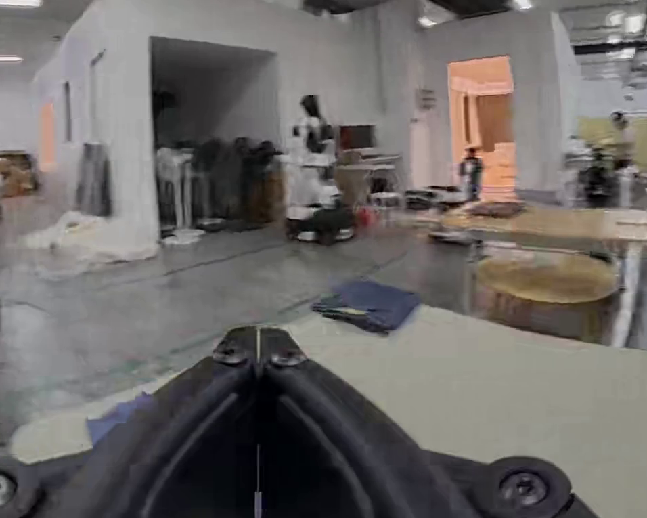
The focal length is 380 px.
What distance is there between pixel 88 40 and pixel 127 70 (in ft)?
3.988

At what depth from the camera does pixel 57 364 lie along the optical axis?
1665 mm

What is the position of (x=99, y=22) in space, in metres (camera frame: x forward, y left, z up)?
(3.353, 2.613, 2.702)

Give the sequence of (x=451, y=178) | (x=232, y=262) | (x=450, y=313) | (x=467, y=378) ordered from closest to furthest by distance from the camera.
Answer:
1. (x=467, y=378)
2. (x=450, y=313)
3. (x=232, y=262)
4. (x=451, y=178)

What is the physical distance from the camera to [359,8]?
5.581 metres

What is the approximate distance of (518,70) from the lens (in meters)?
5.184

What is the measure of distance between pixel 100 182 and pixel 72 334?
2.430m

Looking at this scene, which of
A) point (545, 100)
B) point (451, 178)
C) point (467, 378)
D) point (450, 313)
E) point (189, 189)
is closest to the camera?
point (467, 378)

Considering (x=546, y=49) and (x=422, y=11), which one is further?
(x=422, y=11)

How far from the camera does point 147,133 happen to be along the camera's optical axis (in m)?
3.713

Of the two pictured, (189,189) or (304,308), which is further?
(189,189)

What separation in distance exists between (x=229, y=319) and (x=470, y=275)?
1.451 m

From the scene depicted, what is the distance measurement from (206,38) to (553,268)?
168.67 inches

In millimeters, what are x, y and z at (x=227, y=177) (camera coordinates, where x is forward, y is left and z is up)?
(4909, 1267, 1062)

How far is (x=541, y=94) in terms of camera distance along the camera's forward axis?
508.6 cm

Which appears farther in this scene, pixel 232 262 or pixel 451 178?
pixel 451 178

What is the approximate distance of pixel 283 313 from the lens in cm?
251.3

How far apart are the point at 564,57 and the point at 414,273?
5.124 metres

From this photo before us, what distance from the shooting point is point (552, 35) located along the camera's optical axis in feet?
15.301

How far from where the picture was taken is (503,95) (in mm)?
5793

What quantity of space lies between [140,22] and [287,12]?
2295 millimetres

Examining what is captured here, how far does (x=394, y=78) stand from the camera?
19.174 ft

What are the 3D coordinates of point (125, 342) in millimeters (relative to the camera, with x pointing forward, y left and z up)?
(2015, 1102, -530)
